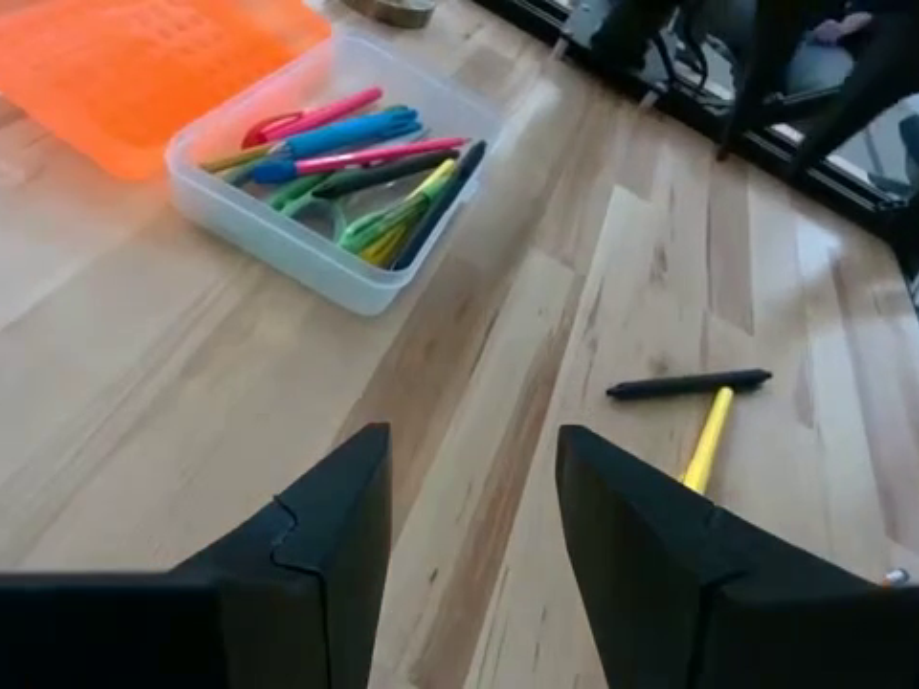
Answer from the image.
To keep the yellow pencil @ x=711, y=443 from colliding with the orange lid @ x=113, y=67, which sideways direction in the image should it not be moved, left or right?
a. right b. left
Answer: b. left
If the black pen @ x=471, y=159 stays put and the yellow pencil @ x=711, y=443 is nudged so they touch, which way is the yellow pencil @ x=711, y=443 nudged, left or right, as the camera sees it?
a. right b. left
Answer: b. left
Which has fewer pixel columns between it and the image's right edge: the orange lid @ x=113, y=67 or the black pen @ x=471, y=159?
a. the orange lid b. the black pen
Answer: b. the black pen
